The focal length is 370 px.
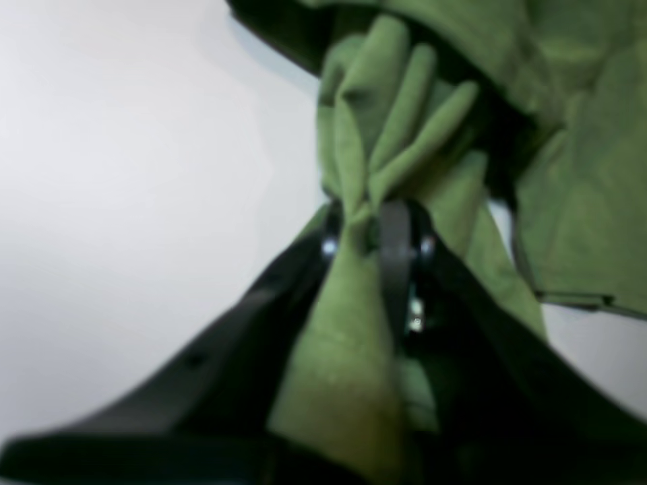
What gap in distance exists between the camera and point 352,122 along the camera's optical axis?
0.11m

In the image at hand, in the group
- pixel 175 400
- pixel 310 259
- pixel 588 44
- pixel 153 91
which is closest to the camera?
pixel 175 400

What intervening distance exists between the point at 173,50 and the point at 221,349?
11.1 centimetres

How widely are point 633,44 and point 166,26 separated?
254mm

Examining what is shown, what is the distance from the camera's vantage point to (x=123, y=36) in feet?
0.42

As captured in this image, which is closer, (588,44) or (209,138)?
(209,138)

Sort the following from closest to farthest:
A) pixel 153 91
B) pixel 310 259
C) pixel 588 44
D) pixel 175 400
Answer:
pixel 175 400 < pixel 310 259 < pixel 153 91 < pixel 588 44

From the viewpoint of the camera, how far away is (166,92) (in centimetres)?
12.9

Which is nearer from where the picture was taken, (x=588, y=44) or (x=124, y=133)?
(x=124, y=133)

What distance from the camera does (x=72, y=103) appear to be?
12.2 centimetres

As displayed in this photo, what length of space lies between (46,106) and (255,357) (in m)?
0.11

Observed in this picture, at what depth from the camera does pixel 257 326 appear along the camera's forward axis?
7.2 cm

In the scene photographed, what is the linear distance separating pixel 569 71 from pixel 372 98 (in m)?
0.13

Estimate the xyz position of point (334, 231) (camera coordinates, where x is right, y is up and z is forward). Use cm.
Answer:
(0.3, 0.3, 10.1)

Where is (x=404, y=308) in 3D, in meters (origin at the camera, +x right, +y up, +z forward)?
(0.021, -0.017, 0.093)

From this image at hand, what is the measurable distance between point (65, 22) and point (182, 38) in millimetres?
34

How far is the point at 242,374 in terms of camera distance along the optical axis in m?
0.06

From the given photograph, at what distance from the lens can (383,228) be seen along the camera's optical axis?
0.322 feet

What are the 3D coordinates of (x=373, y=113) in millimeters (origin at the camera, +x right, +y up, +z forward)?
(16, 41, 115)

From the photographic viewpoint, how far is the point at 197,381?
5.9cm

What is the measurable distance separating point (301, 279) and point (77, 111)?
0.09m

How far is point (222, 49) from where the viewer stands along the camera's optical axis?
13.6 cm
